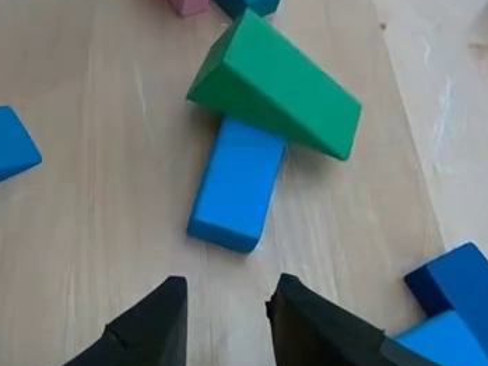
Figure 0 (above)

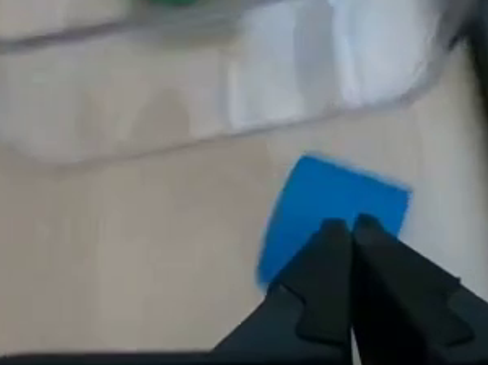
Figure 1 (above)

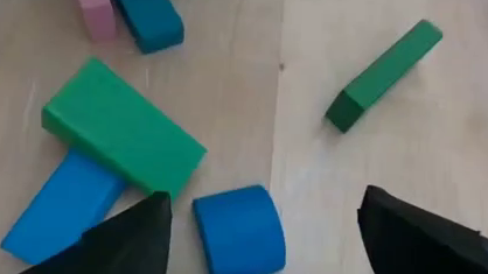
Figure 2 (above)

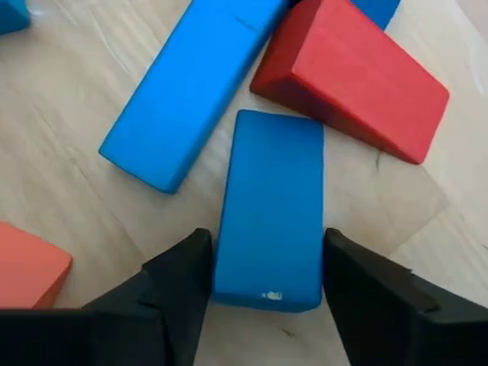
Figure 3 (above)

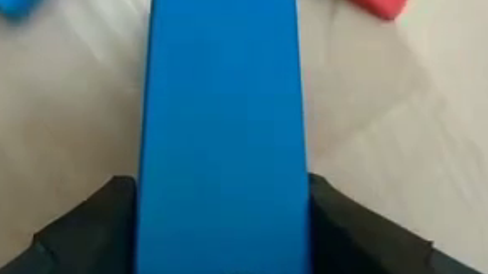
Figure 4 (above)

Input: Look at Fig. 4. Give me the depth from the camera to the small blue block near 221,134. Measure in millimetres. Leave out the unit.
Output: 96
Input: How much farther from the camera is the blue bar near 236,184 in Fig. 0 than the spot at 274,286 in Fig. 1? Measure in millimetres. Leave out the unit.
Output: 83
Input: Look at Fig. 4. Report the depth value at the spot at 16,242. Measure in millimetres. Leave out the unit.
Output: 118
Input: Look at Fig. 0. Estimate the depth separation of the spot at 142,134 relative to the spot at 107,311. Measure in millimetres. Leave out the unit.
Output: 36
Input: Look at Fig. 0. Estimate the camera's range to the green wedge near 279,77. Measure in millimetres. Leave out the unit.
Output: 165
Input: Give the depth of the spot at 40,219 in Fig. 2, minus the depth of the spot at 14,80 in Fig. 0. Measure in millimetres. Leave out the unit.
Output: -36
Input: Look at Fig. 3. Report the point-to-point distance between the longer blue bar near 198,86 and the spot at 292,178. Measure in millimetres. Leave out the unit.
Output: 39
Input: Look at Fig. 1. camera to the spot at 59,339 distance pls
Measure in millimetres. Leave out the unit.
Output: 142
